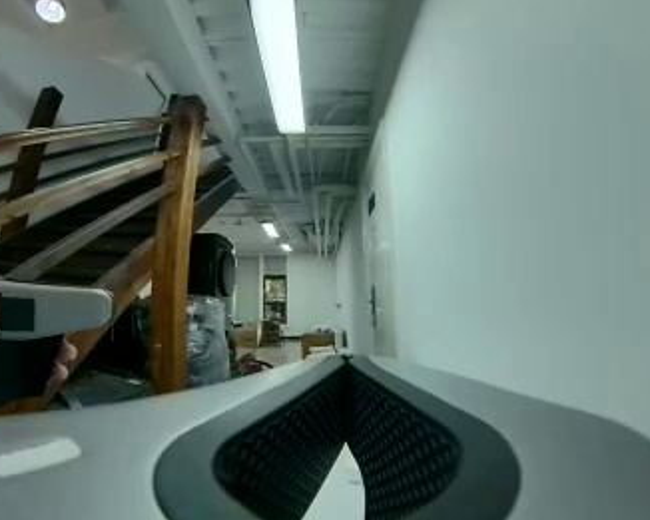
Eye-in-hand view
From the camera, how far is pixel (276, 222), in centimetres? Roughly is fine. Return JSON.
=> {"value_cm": 385}
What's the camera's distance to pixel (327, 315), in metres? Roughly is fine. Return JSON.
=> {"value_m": 4.34}
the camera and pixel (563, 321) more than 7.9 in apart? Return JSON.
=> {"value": true}
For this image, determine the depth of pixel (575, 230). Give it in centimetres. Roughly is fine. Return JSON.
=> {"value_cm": 38}
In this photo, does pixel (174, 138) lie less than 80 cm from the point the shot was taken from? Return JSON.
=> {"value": false}
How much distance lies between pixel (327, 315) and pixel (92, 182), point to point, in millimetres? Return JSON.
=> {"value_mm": 3670}
